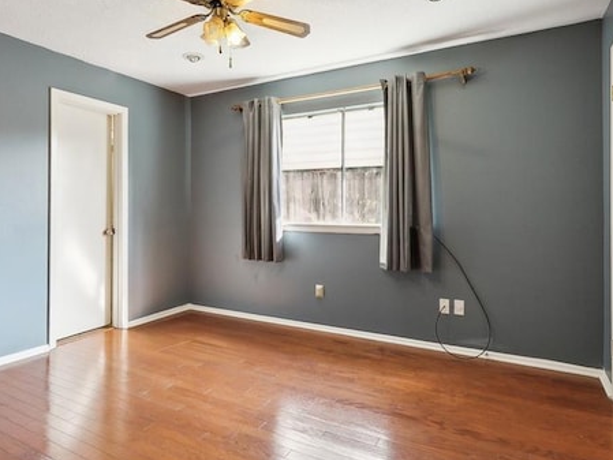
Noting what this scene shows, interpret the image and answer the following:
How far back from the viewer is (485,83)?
10.8 feet

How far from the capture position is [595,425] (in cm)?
231

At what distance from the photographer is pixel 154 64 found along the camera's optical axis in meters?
3.67

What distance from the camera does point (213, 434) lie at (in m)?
2.13

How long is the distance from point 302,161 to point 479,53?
1.74 m

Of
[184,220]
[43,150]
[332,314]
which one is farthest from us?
[184,220]

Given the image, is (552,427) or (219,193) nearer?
(552,427)

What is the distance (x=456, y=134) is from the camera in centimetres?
339

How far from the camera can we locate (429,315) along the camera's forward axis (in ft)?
11.6

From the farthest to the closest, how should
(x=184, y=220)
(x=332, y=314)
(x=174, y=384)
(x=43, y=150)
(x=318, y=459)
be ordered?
(x=184, y=220) > (x=332, y=314) > (x=43, y=150) > (x=174, y=384) > (x=318, y=459)

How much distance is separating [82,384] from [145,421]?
76 cm

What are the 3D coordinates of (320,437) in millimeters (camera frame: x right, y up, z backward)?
(64, -1048, -2139)

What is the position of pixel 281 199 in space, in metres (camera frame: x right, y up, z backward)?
(-0.25, 0.30, -4.12)

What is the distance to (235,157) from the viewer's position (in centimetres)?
443

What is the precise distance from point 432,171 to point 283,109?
5.28ft

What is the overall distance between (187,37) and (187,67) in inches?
26.9

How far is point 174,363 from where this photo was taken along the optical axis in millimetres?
3095

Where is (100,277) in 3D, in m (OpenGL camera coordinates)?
(-2.03, -0.47, -3.97)

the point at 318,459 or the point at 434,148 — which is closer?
the point at 318,459

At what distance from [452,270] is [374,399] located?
1.33m

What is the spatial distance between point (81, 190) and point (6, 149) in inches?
31.7

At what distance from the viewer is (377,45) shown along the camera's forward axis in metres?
3.38

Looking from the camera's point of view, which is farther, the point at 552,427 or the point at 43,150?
the point at 43,150
